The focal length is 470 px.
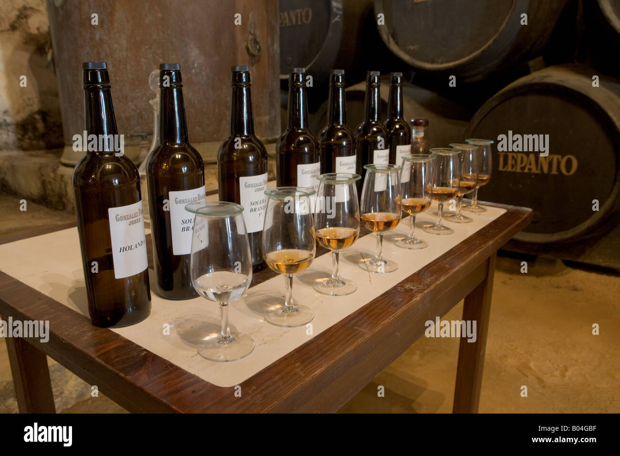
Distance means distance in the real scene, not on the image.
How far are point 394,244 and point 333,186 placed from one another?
37 cm

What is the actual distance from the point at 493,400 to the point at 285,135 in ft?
4.46

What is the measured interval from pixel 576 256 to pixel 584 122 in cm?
74

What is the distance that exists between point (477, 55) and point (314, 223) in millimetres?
1880

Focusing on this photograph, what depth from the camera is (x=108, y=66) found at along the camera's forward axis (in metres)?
2.09

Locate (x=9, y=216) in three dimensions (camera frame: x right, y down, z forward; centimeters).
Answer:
(-160, -6, 250)

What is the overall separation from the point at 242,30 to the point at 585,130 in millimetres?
1727

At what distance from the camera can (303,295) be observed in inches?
35.2

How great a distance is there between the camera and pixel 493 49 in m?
2.24

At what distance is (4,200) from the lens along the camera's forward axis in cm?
276

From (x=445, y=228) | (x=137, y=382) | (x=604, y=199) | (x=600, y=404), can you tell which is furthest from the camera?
(x=604, y=199)

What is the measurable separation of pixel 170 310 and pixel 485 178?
3.49ft

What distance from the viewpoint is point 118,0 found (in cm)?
206

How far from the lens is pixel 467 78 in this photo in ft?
8.20

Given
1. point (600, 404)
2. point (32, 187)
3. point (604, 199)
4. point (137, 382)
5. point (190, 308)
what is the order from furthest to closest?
point (32, 187) > point (604, 199) > point (600, 404) > point (190, 308) > point (137, 382)

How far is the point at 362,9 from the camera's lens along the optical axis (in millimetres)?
2795

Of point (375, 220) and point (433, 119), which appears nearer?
point (375, 220)

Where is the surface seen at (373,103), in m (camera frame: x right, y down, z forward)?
(0.17, -0.34, 1.29)

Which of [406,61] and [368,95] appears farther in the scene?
[406,61]

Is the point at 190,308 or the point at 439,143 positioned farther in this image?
the point at 439,143

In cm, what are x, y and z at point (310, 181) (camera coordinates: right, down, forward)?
(0, -10, 104)

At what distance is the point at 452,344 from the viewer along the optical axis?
221 centimetres

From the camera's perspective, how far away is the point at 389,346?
0.87m
